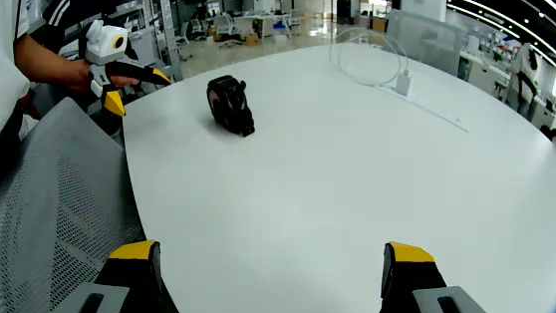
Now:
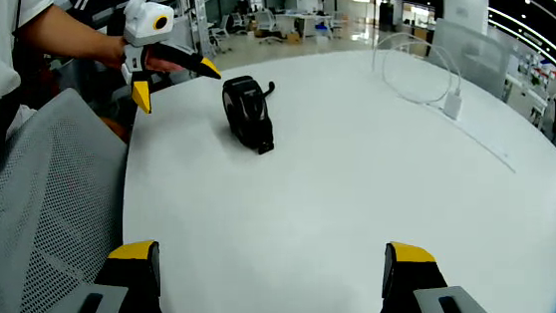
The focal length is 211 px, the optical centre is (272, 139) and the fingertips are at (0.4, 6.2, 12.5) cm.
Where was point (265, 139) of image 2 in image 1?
[247, 124]
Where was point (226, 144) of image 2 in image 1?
[213, 132]
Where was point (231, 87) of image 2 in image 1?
[216, 85]
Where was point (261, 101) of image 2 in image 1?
[242, 93]
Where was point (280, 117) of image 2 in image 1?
[255, 109]
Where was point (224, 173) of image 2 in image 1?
[213, 158]
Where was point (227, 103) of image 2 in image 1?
[213, 98]
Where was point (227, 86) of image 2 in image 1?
[212, 84]
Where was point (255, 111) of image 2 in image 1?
[238, 101]
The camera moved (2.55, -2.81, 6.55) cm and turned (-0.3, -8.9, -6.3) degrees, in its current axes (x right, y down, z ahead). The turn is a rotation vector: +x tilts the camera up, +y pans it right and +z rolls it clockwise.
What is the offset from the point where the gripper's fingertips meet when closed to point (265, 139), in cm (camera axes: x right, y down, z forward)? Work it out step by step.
Match in image 1: (247, 124)
Lens distortion: small
Without the rotation = (247, 124) rotated by (0.3, 8.9, 6.3) degrees = (282, 122)
Parallax in x = 282 - 265 = 17 px
Pixels from centre = 282 - 272 = 10 px
Depth = (focal length * move right - pixels from centre * move ahead) / parallax = (211 * 2.55 - 10 * 6.55) / 17 = (538.05 - 65.5) / 17 = 472.55 / 17 = 27.8 cm
Right of the camera = (x - centre x) * depth / focal length = (265 - 272) * 27.8 / 211 = -0.9 cm
Down from the camera = (y - centre y) * depth / focal length = (139 - 139) * 27.8 / 211 = 0.0 cm
Offset = (right, down, depth) - fingertips = (-0.9, 0.0, 27.8) - (0.4, 6.2, 12.5) = (-1.3, -6.2, 15.3) cm
Between the fingers? no
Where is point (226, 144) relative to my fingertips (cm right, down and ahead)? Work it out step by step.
Match in image 1: (213, 132)
Lens distortion: small
Without the rotation = (213, 132) rotated by (0.3, 8.9, 6.3) degrees = (248, 127)
Parallax in x = 248 - 226 = 22 px
Pixels from centre = 248 - 272 = -24 px
Depth = (focal length * move right - pixels from centre * move ahead) / parallax = (211 * 2.55 - (-24) * 6.55) / 22 = (538.05 - (-157.2)) / 22 = 695.25 / 22 = 31.6 cm
Right of the camera = (x - centre x) * depth / focal length = (226 - 272) * 31.6 / 211 = -6.9 cm
Down from the camera = (y - centre y) * depth / focal length = (144 - 139) * 31.6 / 211 = 0.7 cm
Offset = (right, down, depth) - fingertips = (-6.9, 0.7, 31.6) - (0.4, 6.2, 12.5) = (-7.3, -5.5, 19.1) cm
Between the fingers? no
